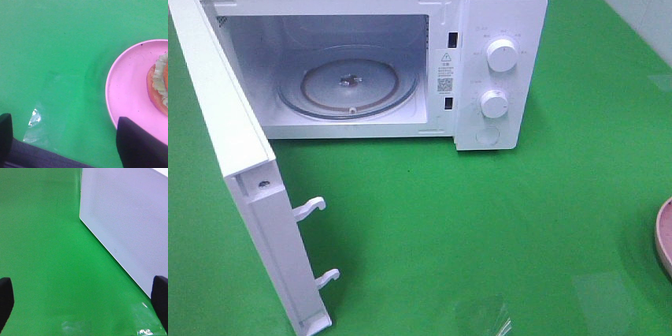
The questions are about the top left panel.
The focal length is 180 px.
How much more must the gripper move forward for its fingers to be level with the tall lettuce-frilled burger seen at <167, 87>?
~0.125 m
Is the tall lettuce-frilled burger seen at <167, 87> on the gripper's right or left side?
Right
